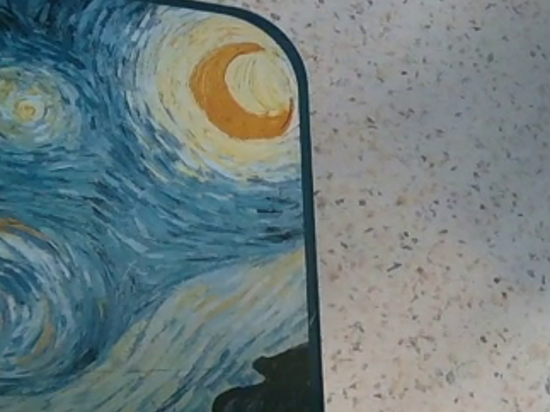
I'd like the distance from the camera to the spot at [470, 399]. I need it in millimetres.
199 millimetres
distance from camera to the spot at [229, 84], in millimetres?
124 millimetres
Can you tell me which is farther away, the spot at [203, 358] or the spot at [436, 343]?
the spot at [436, 343]
